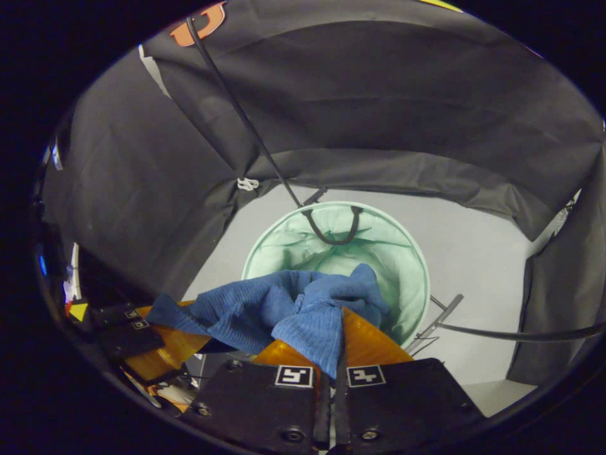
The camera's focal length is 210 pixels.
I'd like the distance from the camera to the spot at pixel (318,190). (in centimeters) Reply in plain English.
About 94.9 centimeters from the camera.

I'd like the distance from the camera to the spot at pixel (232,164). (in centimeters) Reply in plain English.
About 97.5 centimeters from the camera.

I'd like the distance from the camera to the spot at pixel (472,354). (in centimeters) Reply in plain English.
About 37.2 centimeters from the camera.

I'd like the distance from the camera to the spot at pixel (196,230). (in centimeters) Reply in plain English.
About 108.1 centimeters from the camera.

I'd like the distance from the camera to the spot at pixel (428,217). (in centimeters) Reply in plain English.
About 78.0 centimeters from the camera.

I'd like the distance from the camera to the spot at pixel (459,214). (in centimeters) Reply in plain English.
About 72.9 centimeters from the camera.

